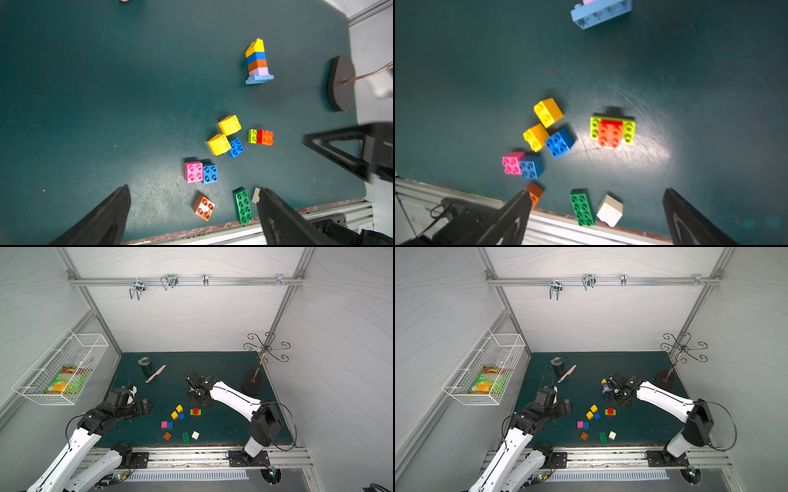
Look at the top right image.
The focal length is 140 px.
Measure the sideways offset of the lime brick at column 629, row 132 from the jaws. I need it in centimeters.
Right 5.0cm
